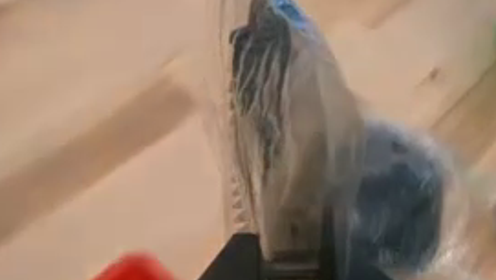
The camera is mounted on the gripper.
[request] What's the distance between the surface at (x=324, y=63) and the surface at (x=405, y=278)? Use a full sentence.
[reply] In the real scene, the surface at (x=324, y=63) and the surface at (x=405, y=278) are separated by 9.4in, point to point.
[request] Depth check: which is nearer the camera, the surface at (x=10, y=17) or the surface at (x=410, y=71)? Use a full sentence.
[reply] For the surface at (x=10, y=17) versus the surface at (x=410, y=71), closer to the camera is the surface at (x=10, y=17).
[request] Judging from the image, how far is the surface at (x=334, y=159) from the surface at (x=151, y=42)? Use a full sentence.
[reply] In the real scene, the surface at (x=334, y=159) and the surface at (x=151, y=42) are separated by 11.3in, point to point.
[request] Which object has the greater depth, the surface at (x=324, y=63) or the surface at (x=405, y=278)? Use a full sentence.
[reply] In terms of distance to the camera, between the surface at (x=324, y=63) and the surface at (x=405, y=278) the larger belongs to the surface at (x=405, y=278).
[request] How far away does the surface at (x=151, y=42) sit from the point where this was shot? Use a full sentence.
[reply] The z-distance from the camera to the surface at (x=151, y=42) is 14.1in.
